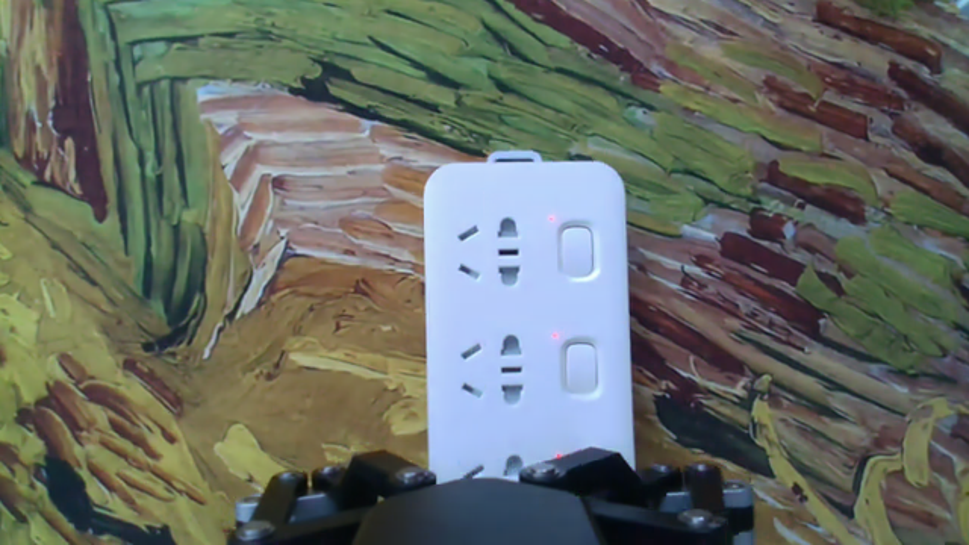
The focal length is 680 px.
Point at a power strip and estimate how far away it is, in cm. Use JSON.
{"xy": [530, 371], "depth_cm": 24.2}
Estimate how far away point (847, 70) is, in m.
0.28
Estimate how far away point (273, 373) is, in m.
0.26
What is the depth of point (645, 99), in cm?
27.7
